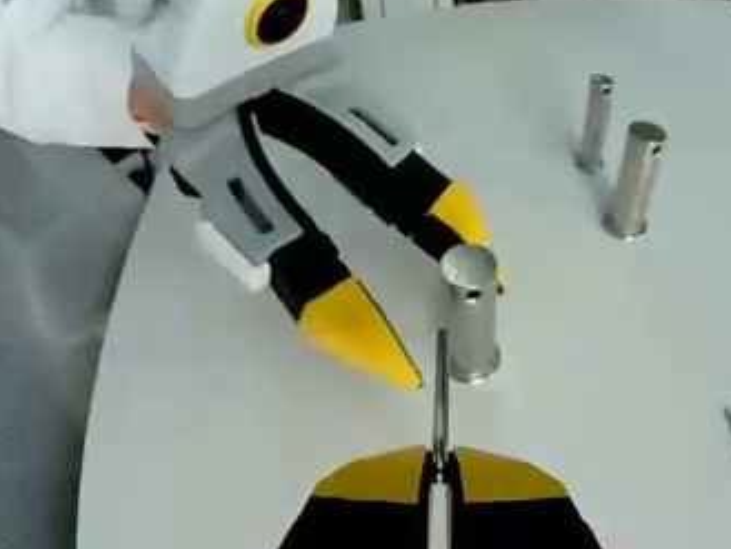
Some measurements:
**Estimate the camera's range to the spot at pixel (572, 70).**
about 35.8 cm

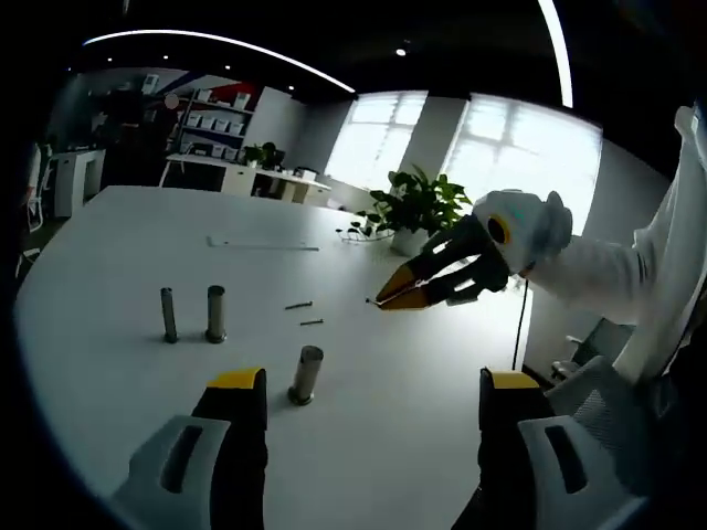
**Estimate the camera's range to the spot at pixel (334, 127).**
about 402.7 cm

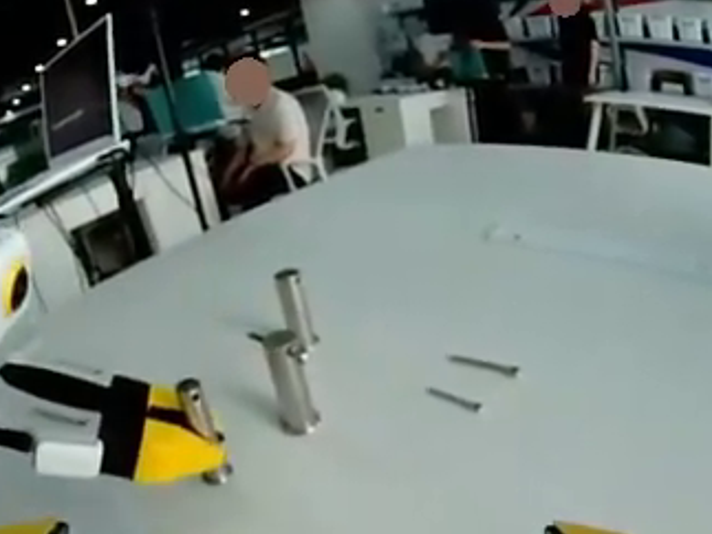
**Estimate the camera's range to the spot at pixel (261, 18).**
about 495.5 cm

